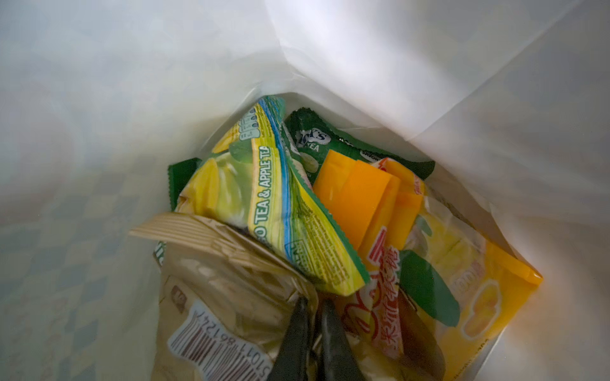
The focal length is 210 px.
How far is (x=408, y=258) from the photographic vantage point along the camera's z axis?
10.4cm

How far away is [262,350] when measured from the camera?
8.5 centimetres

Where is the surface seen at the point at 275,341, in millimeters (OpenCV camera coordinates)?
(-15, 58, 86)

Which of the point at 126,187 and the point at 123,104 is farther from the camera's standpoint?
the point at 126,187

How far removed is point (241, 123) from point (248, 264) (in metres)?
0.08

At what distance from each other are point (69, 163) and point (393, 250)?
0.475ft

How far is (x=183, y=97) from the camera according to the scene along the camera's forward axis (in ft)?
0.36

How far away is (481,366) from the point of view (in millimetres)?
128

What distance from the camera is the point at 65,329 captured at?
10.9 centimetres

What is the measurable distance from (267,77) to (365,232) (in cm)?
10.1

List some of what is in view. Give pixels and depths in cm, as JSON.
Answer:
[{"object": "golden-brown packet", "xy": [224, 286], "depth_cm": 9.0}, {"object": "yellow-orange packet", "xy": [462, 264], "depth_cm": 10.8}, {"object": "green-yellow packet", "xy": [274, 204], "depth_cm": 9.9}, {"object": "dark green packet", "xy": [329, 141], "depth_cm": 14.1}]

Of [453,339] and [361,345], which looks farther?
[453,339]

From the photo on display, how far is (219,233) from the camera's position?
96 millimetres

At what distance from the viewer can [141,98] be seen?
0.313 feet

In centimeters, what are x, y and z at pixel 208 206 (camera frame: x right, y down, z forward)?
(-5.2, 0.9, 10.5)

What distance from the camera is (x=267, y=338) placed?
0.283 feet

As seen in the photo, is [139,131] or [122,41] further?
[139,131]

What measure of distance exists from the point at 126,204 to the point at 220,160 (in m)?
0.06
